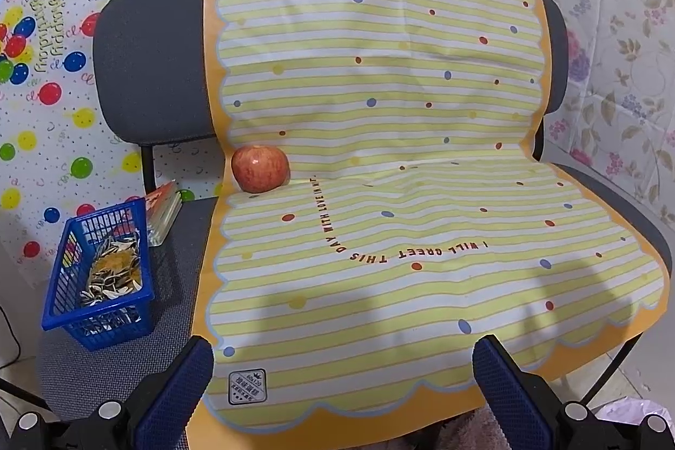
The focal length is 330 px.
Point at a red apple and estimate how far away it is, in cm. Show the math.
Location: (261, 168)
Edges: (232, 169), (289, 169)
Apparent size = 289 - 232 = 57 px
Actual size ≈ 7.9 cm
Depth = focal length * actual size / apparent size = 330 * 7.9 / 57 = 45.7 cm
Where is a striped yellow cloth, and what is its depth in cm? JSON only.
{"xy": [417, 232], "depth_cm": 34.5}
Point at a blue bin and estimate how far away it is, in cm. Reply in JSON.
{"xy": [111, 322], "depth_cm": 22.4}
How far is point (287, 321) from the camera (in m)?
0.267
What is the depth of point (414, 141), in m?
0.514
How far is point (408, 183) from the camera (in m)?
0.442
